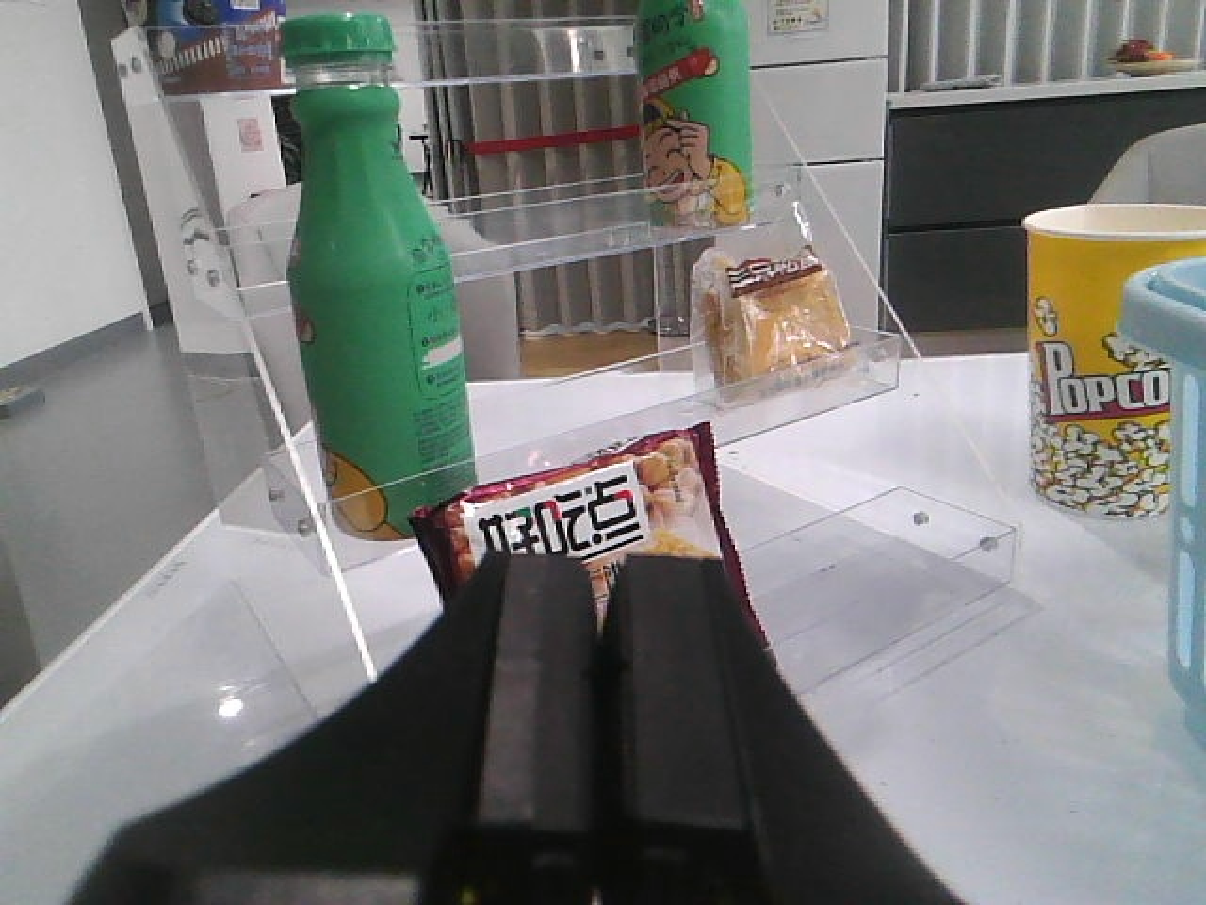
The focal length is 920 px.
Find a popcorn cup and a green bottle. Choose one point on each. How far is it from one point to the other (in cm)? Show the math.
Popcorn cup: pixel (1110, 357), depth: about 53.6 cm
Green bottle: pixel (377, 300), depth: about 35.9 cm
Gap in the image plane: about 37.9 cm
Depth gap = 53.6 - 35.9 = 17.7 cm
Total distance = sqrt(gap in the image plane^2 + depth gap^2) = sqrt(37.9^2 + 17.7^2) = 41.8 cm
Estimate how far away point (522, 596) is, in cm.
10.2
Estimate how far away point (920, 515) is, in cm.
55.0
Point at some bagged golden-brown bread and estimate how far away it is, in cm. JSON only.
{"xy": [767, 317], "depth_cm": 49.6}
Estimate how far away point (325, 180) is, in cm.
35.8
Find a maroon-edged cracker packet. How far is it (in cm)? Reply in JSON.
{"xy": [594, 519], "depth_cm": 37.9}
